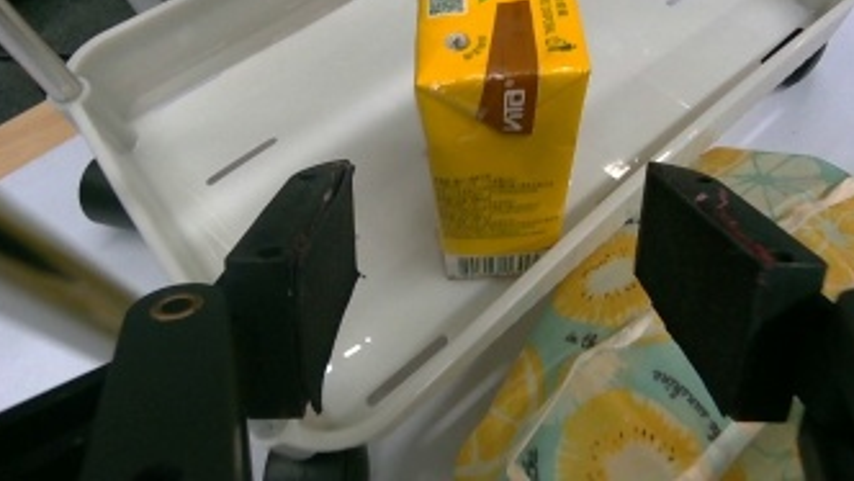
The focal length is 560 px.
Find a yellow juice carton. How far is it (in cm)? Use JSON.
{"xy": [502, 52], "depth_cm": 12.9}
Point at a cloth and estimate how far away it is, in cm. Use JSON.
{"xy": [603, 412], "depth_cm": 17.2}
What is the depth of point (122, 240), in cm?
27.2
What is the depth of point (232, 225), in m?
0.231
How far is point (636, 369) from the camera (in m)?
0.178
